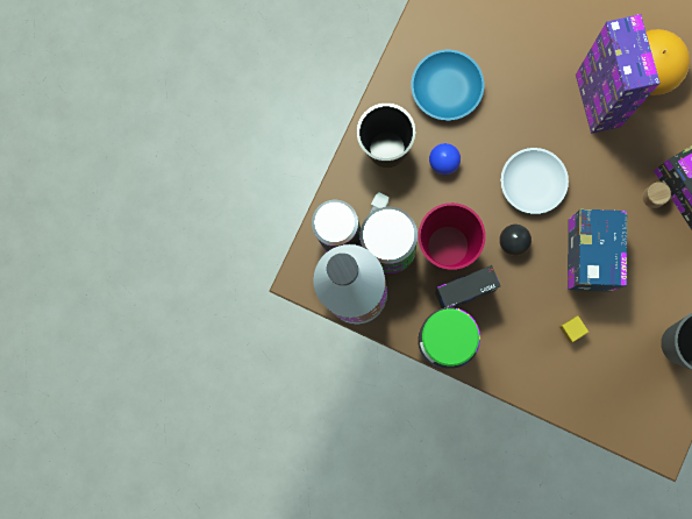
Question: What's the range from the camera to the bottle at <351, 284>? No need to be exact. Don't use digits.
Answer: Ninety-three centimetres.

Question: the depth at pixel <596, 44>? No need to be exact. Don't use digits.
Answer: One hundred nine centimetres.

Question: Pixel <572, 222> — depth? No need to be exact. Don't use digits.
Answer: One hundred sixteen centimetres.

Question: Using depth, how far is the bottle at <351, 284> from pixel <334, 233>? No need to be exact. Don't use digits.
Answer: Sixteen centimetres.

Question: distance the block at <573, 329> and pixel <447, 349>
No need to be exact. Don't use digits.
Answer: Twenty centimetres.

